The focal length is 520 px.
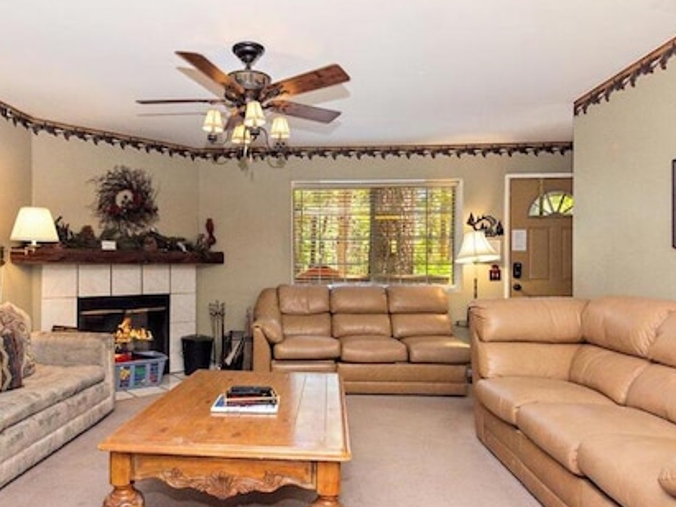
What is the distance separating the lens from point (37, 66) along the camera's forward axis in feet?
10.4

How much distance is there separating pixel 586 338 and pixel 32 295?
14.3 ft

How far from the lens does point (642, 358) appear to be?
2.91m

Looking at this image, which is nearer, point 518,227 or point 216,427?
point 216,427

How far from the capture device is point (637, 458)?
1.98 metres

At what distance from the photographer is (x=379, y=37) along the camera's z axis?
2.97 m

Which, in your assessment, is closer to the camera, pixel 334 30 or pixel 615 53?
pixel 334 30

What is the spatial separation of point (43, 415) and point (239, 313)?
10.2 feet

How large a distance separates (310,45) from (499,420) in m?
2.41

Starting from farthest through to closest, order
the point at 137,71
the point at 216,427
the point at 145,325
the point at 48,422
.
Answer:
the point at 145,325, the point at 137,71, the point at 48,422, the point at 216,427

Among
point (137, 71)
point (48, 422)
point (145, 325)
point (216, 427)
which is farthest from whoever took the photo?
point (145, 325)

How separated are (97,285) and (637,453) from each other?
14.1ft

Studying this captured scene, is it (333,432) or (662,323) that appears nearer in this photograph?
(333,432)

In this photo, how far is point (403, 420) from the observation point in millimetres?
3881

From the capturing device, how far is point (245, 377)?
3161 millimetres

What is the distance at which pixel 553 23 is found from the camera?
2935 mm

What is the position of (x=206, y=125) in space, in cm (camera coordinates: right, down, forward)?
(-71, -68, 275)

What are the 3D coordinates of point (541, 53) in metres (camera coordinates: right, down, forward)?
(1.21, -1.21, 3.35)

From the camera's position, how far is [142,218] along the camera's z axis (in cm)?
517

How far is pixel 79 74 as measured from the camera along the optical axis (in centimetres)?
335

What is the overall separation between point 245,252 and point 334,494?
418 centimetres

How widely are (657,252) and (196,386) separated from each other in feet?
9.42

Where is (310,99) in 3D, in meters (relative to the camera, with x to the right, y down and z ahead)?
(-0.23, -1.19, 4.07)
